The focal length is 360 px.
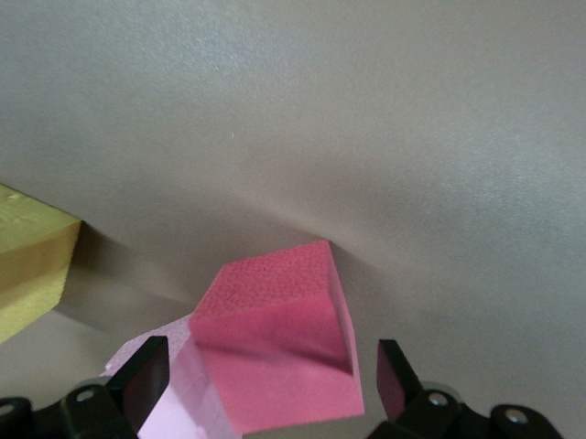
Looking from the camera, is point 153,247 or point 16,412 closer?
point 16,412

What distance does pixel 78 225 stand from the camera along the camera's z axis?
0.196 metres

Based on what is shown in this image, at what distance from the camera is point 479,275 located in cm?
19.0

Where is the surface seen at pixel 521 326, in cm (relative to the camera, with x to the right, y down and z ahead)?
(12.6, 5.8, 19.7)

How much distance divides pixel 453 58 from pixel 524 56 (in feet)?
0.102

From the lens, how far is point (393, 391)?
0.125 meters

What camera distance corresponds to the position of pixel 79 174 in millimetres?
190

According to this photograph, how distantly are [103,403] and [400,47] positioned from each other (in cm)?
17.9

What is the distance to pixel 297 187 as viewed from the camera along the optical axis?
7.23 inches

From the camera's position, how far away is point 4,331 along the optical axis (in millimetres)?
173

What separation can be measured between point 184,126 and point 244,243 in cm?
6.8

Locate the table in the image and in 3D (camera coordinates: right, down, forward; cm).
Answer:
(366, 119), at (3.4, -5.1, 17.2)

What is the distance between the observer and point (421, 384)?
11.7 centimetres

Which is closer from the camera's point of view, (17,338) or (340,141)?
(340,141)

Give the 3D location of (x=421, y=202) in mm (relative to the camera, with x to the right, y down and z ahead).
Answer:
(64, -11, 181)

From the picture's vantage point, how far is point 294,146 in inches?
7.01

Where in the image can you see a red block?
(275,352)

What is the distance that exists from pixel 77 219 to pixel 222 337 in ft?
0.386

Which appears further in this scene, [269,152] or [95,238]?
[95,238]
